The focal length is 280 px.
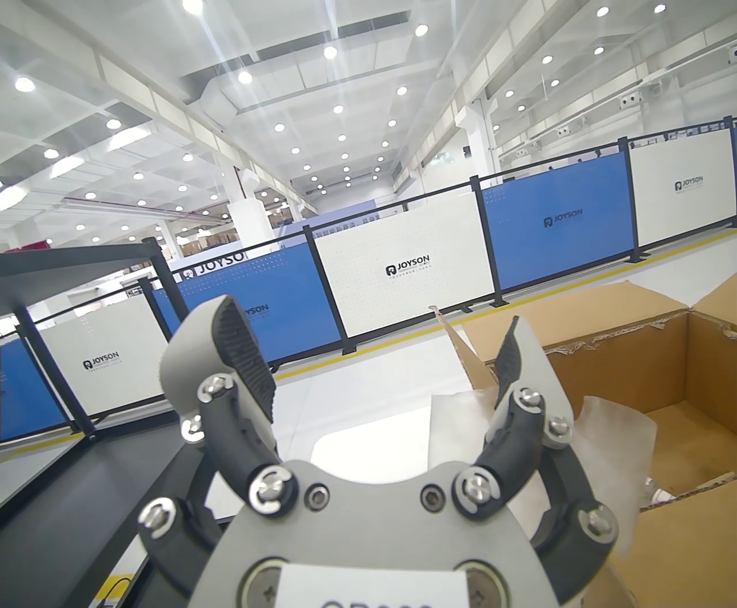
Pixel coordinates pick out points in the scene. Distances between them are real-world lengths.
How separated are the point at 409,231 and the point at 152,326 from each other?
7.864 ft

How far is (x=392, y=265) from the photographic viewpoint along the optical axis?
2423 millimetres

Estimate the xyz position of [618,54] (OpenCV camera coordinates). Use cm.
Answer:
(610.1, -631.1, 601.3)

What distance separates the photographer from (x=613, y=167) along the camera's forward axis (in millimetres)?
2375

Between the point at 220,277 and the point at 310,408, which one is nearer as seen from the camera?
the point at 310,408

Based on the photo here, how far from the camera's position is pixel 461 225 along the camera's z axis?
7.838 ft

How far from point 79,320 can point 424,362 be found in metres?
2.99

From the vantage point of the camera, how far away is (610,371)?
1.284ft

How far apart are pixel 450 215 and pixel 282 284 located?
5.131 ft

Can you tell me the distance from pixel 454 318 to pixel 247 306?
1884 mm

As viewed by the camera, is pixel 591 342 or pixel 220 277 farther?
pixel 220 277

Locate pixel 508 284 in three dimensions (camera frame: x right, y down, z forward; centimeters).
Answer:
(124.2, -19.0, 256.4)

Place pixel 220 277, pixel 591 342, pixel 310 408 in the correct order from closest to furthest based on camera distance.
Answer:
pixel 591 342
pixel 310 408
pixel 220 277

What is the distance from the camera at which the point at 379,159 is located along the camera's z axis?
9.25 metres

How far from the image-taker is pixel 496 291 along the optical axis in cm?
256.1

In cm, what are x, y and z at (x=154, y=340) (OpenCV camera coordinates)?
(-197.1, 32.0, 235.3)

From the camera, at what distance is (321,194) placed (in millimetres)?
9349

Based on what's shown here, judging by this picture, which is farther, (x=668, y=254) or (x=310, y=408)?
(x=668, y=254)

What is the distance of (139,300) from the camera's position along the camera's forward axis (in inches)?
89.70

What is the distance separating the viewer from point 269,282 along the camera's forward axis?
2.37m

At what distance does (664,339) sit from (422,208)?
7.027 ft

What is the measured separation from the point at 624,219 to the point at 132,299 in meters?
4.56

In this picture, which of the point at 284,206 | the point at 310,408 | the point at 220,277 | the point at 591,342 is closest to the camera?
the point at 591,342
